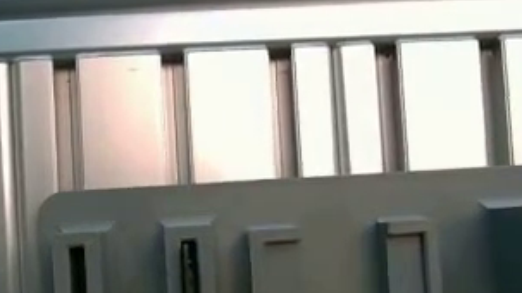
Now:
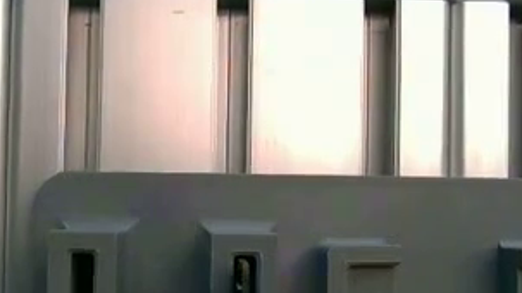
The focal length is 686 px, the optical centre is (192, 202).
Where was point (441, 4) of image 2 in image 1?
[325, 49]
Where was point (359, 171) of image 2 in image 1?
[273, 173]
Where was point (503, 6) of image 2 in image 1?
[370, 47]
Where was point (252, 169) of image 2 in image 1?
[195, 179]
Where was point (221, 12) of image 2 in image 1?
[165, 66]
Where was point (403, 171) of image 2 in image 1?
[305, 171]
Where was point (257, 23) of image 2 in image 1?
[191, 73]
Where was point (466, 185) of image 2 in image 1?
[347, 180]
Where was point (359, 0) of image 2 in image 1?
[265, 51]
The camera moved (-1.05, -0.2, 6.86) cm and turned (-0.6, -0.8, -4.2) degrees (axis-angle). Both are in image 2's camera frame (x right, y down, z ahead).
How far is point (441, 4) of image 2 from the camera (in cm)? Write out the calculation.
In image 1: (325, 49)
Lens distortion: small
Corrected for the turn = (325, 49) rotated by (0.6, 0.8, 4.2) degrees = (346, 52)
Parallax in x = 346 - 441 = -95 px
Pixels from centre = 346 - 192 = 154 px
Depth = (focal length * move right - pixels from centre * move ahead) / parallax = (686 * (-1.05) - 154 * 6.86) / (-95) = (-720.3 - 1056.44) / (-95) = -1776.74 / (-95) = 18.7 cm
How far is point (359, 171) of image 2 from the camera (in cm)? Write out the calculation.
In image 1: (273, 173)
Lens distortion: small
Corrected for the turn = (273, 173) rotated by (0.6, 0.8, 4.2) degrees = (285, 172)
Parallax in x = 285 - 359 = -74 px
Pixels from centre = 285 - 192 = 93 px
Depth = (focal length * move right - pixels from centre * move ahead) / parallax = (686 * (-1.05) - 93 * 6.86) / (-74) = (-720.3 - 637.98) / (-74) = -1358.28 / (-74) = 18.4 cm
